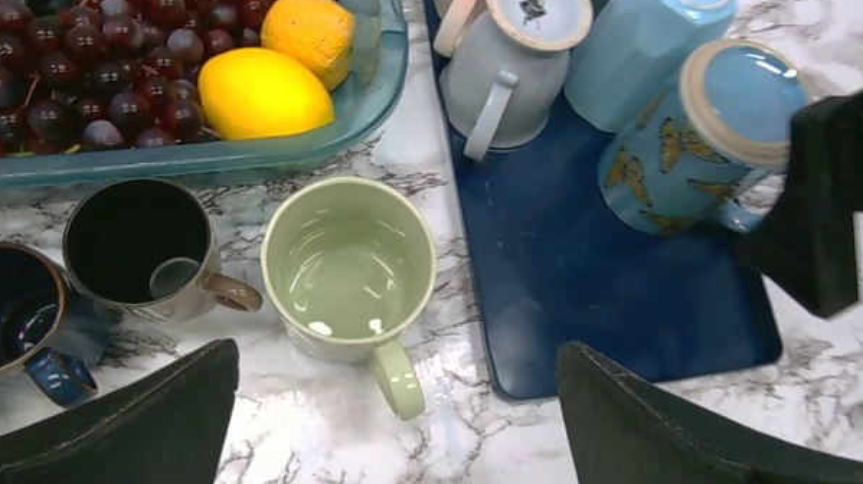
Which way should I push the blue butterfly mug at (705, 134) to get it farther from the pale green mug at (347, 268): left or right, from the camera's view?

right

Trimming the image upward from its lower edge, which of the blue butterfly mug at (705, 134) or the pale green mug at (347, 268) is the first to be trimmed off?

the pale green mug

A bar sliding in from the left side of the image would reach which one last, the pale green mug at (347, 268) or the blue butterfly mug at (705, 134)?

the blue butterfly mug

